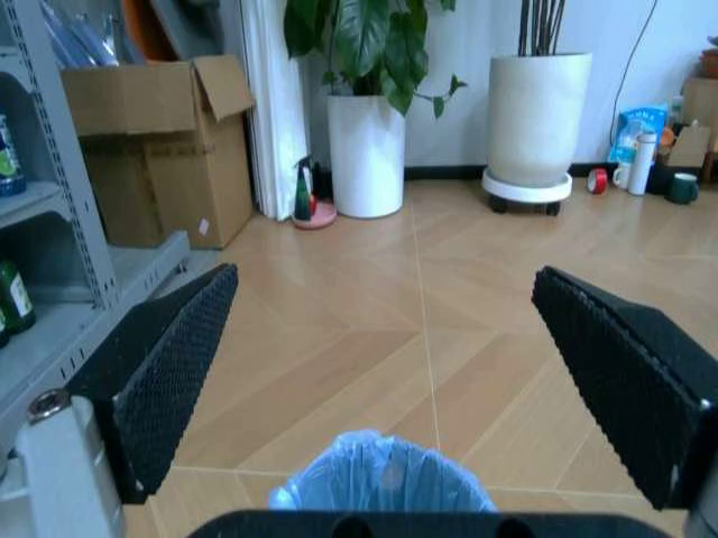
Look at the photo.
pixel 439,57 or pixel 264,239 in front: Pixel 264,239.
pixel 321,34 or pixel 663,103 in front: Pixel 321,34.
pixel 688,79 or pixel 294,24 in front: Pixel 294,24.
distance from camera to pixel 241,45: 154 centimetres.
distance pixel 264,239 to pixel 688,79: 217 centimetres.
